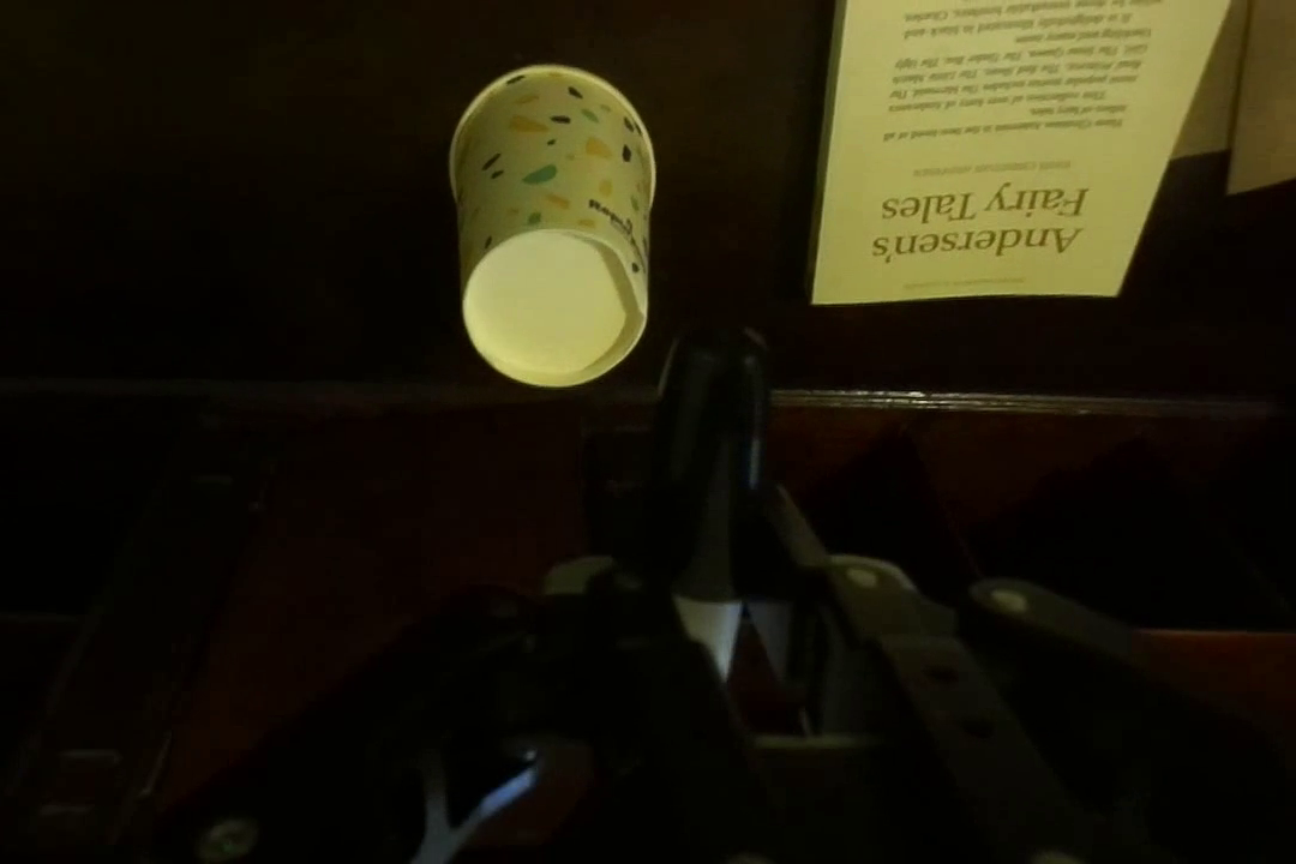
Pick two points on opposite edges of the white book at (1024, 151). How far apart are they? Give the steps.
Physical size ≈ 13.0 cm
Opposite edges: (825, 151), (1171, 151)
Apparent size = 1171 - 825 = 346 px
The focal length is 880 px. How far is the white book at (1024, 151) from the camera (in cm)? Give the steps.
Distance = focal length × physical size / apparent size = 880 × 13.0 / 346 = 33.1 cm
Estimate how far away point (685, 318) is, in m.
0.415
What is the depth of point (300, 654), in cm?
32.8
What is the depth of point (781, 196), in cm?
37.5
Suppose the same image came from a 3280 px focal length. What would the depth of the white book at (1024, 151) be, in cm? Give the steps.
Distance = focal length × physical size / apparent size = 3280 × 13.0 / 346 = 123.2 cm
